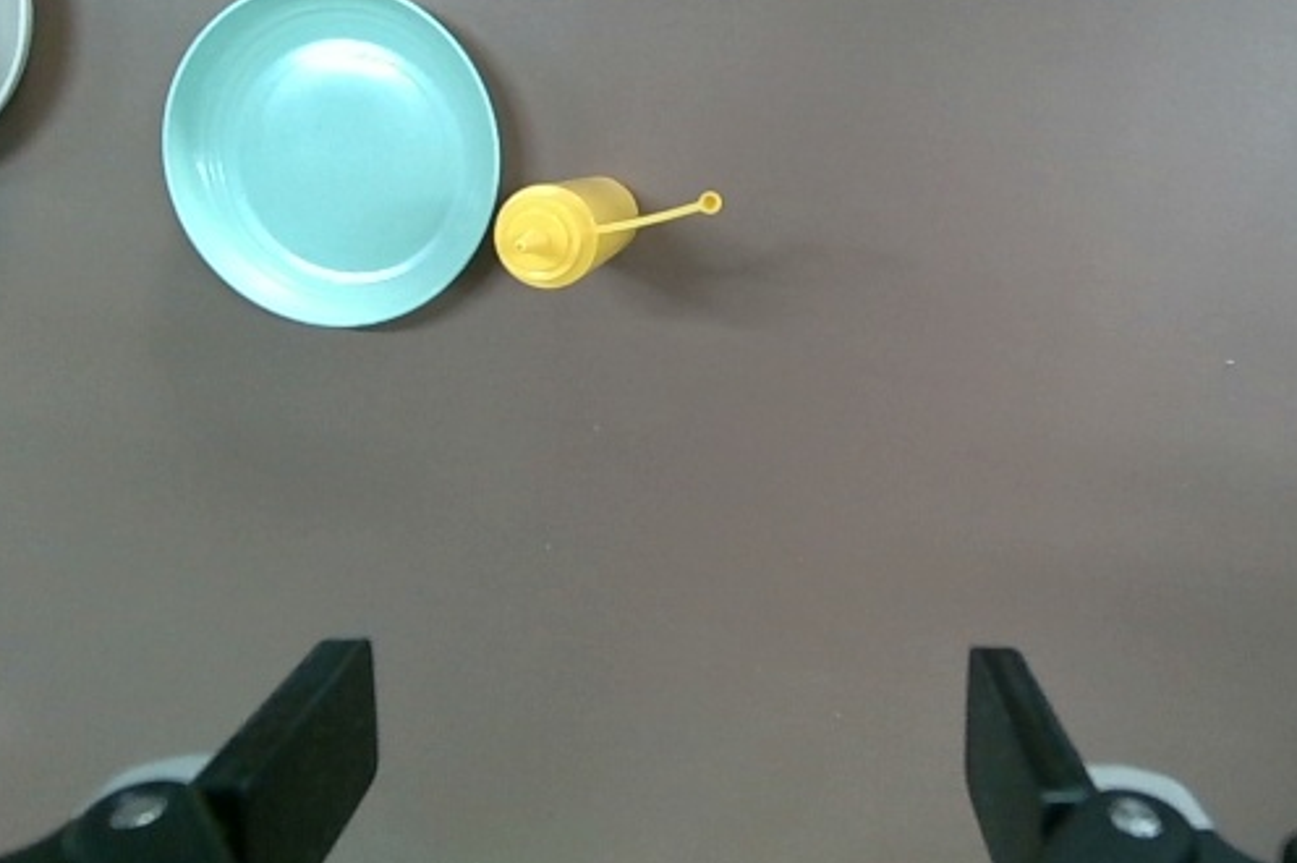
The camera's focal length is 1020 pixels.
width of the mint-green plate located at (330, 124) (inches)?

7.8 inches

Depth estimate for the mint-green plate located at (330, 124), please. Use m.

0.595 meters

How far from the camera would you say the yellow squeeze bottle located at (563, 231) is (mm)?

452 millimeters

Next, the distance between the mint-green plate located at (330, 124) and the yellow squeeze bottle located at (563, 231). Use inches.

9.0 inches

